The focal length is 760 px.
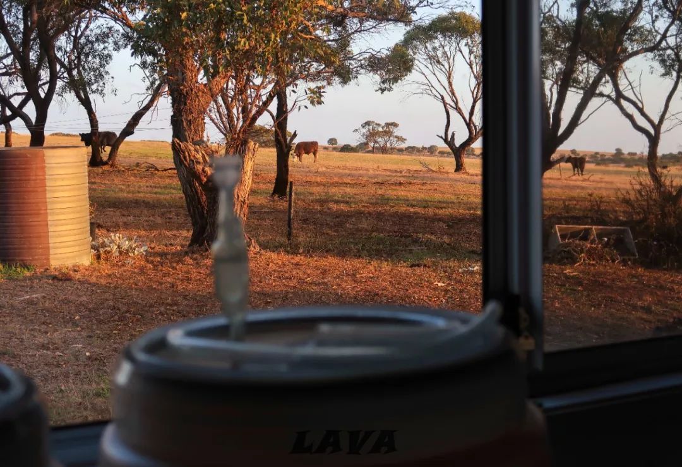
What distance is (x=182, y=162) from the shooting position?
4.29m

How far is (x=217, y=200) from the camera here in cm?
423

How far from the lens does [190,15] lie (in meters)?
3.54

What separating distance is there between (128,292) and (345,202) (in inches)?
141

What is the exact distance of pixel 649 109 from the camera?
1215mm

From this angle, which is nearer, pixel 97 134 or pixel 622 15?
pixel 622 15

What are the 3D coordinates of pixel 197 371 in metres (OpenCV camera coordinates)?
(-0.05, 0.04, 0.25)

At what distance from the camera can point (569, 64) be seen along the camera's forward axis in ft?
3.59

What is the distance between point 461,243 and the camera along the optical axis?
5531 millimetres

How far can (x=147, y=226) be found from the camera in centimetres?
566

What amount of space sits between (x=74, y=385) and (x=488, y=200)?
7.72ft

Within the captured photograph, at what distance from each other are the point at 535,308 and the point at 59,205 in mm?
3645

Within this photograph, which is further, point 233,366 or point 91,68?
point 91,68

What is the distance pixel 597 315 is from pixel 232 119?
3.71 metres

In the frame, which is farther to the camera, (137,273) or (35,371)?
(137,273)

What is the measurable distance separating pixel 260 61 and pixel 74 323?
5.46 feet

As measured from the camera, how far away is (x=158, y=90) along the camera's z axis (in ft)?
15.9

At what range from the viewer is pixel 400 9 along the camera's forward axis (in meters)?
6.97

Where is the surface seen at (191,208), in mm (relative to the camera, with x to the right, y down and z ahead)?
(-867, -143, 4406)

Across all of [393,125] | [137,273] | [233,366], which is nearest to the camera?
[233,366]

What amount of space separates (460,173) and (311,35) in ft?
17.7

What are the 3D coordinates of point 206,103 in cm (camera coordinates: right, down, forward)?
(-78, -75, 442)

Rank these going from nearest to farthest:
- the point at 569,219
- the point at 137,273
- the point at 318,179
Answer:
the point at 569,219 < the point at 137,273 < the point at 318,179
